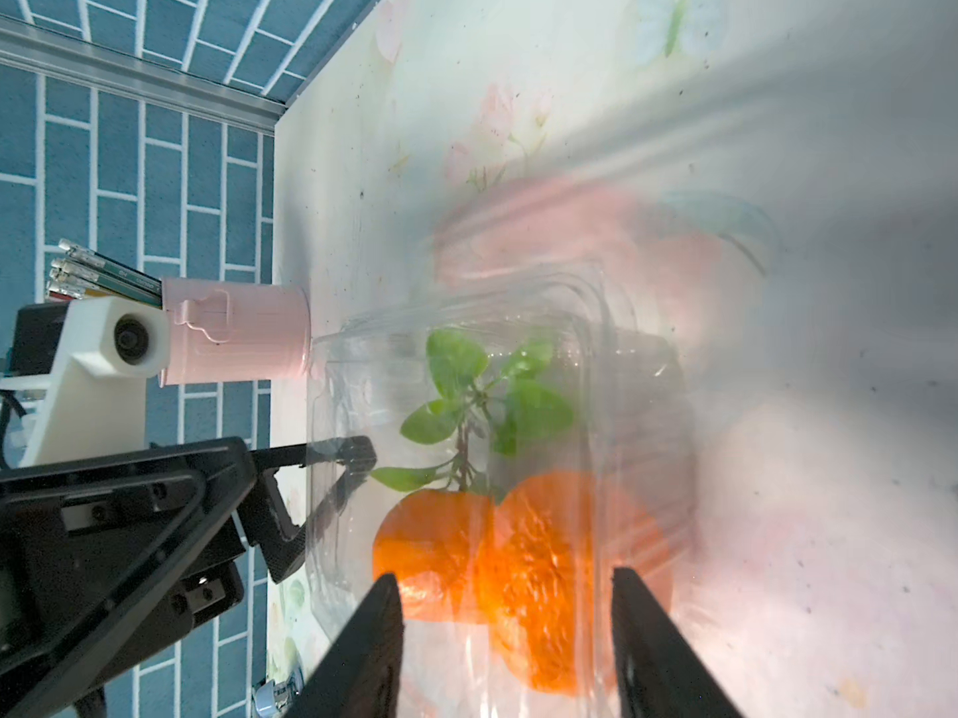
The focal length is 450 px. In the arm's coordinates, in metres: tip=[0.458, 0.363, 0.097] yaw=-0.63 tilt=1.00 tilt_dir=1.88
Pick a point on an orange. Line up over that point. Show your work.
Orange: at (543, 587)
Spot straight below the gripper: (689, 513)
Offset right in the image ≈ -0.009 m
Offset up in the image ≈ -0.009 m
Image right, in the arm's axes = (cos(yaw), sin(yaw)) = (cos(-0.63), sin(-0.63)) = (0.808, -0.589)
Image up, in the arm's axes = (-sin(yaw), cos(yaw)) = (0.589, 0.808)
Move = offset right × image right + offset up × image up = -0.009 × (0.808, -0.589) + (-0.009) × (0.589, 0.808) = (-0.013, -0.002) m
Target = tip + move = (0.458, 0.363) + (-0.013, -0.002) = (0.445, 0.361) m
Length of the move = √((-0.013)² + (-0.002)²) = 0.013 m
Lined up to begin with (within 0.02 m)? 0.013 < 0.02, so yes
